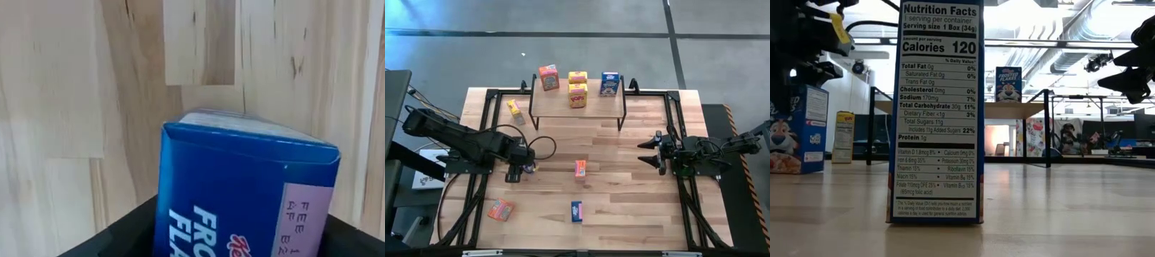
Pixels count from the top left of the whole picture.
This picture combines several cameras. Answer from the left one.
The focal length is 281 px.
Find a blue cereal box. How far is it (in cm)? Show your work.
Position in the image: (247, 225)
Opposite edges: (156, 209), (325, 221)
Size in pixels = √((325 − 156)² + (221 − 209)²) = 169 px
Actual size ≈ 4.0 cm
Distance from the camera = focal length × actual size / size in pixels = 281 × 4.0 / 169 = 6.7 cm
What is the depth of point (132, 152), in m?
0.191
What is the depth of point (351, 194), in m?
0.190
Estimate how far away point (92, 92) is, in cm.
18.4
